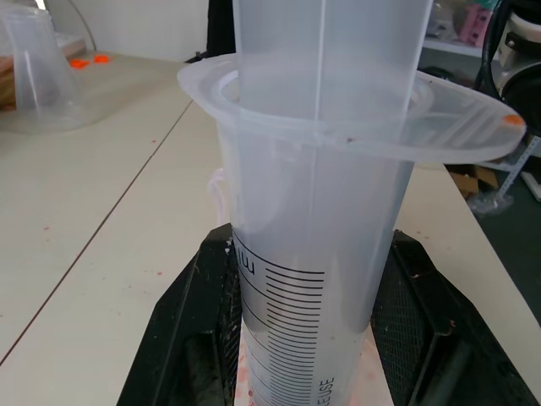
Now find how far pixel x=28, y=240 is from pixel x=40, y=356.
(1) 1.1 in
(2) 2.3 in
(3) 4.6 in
(3)

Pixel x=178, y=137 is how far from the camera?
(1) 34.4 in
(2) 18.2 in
(2)

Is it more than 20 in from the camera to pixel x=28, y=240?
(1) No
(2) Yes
(1)

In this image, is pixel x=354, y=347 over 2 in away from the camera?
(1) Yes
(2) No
(1)

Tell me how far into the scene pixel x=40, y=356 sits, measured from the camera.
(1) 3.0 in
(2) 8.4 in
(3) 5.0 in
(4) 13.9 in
(2)

